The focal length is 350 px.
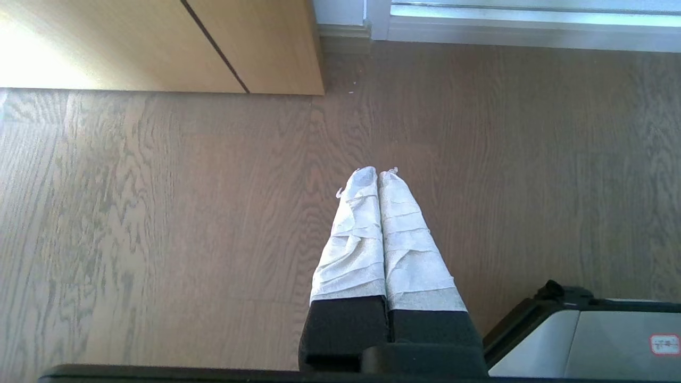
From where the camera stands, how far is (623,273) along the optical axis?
66.2 centimetres

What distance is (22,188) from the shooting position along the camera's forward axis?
0.722 meters

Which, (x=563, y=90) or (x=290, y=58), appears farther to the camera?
(x=563, y=90)

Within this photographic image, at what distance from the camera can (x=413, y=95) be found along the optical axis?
731mm

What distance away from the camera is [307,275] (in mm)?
676

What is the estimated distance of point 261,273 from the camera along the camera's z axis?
0.682 metres

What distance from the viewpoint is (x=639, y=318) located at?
1.304 feet

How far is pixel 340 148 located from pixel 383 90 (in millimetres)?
156

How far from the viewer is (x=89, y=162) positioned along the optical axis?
0.726m

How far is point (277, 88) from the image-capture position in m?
0.691

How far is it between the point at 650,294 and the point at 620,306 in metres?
0.369

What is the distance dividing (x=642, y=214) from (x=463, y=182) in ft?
1.161

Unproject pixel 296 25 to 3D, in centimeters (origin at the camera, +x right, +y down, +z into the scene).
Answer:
(-6.4, -24.3, 49.3)

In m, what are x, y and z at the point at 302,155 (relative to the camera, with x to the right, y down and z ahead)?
(-0.079, -0.083, 0.716)

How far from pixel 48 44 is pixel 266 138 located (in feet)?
1.268

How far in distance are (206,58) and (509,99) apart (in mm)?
599

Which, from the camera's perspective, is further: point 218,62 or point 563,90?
point 563,90

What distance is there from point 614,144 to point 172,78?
893 millimetres

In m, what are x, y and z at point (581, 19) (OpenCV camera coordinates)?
(0.465, -0.342, 0.668)

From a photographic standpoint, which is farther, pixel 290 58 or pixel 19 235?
pixel 19 235

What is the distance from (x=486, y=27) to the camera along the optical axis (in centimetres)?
69.7
